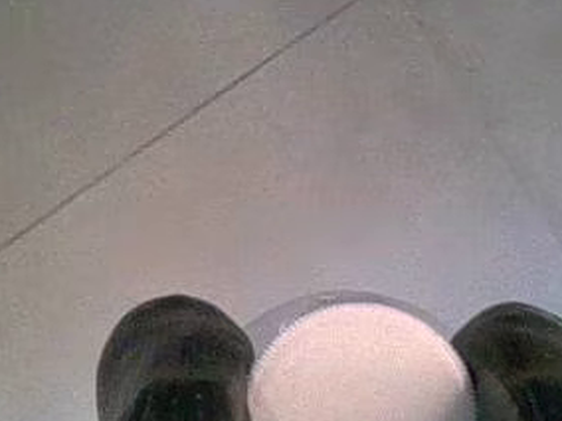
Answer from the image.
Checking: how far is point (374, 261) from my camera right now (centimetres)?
61.9 centimetres.
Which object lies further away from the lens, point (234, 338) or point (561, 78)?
Point (561, 78).
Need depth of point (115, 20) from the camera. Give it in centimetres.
65.7 centimetres.
